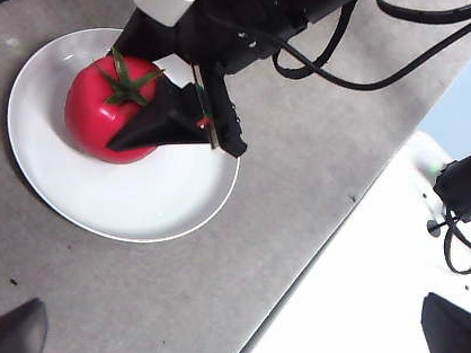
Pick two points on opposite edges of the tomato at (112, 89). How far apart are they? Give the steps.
True span ≈ 8.2 cm
Edges: (107, 161), (116, 51)
Span in pixels = sqrt((116 - 107)^2 + (161 - 51)^2) = 110 px
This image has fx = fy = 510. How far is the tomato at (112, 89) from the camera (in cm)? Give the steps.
Distance from the camera = focal length * true span / span in pixels = 510 * 8.2 / 110 = 38.0 cm
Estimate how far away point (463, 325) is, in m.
0.102
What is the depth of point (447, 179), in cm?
55.4
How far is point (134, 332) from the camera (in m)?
0.371
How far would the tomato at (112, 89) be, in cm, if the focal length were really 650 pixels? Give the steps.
Distance from the camera = focal length * true span / span in pixels = 650 * 8.2 / 110 = 48.5 cm
